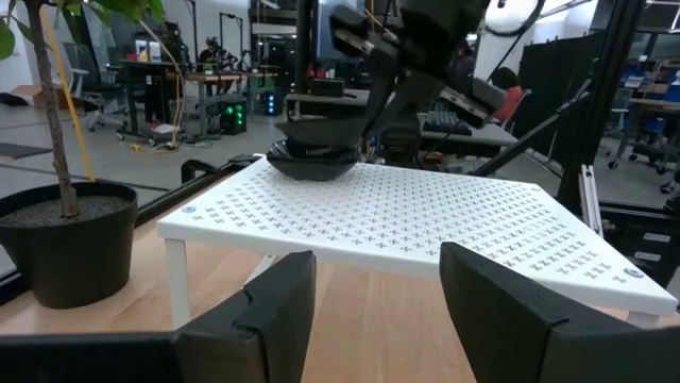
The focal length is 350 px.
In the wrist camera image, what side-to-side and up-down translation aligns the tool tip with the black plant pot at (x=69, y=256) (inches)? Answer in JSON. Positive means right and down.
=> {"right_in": -10.4, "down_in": 4.2}
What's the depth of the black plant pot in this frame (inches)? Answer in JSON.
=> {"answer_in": 12.4}
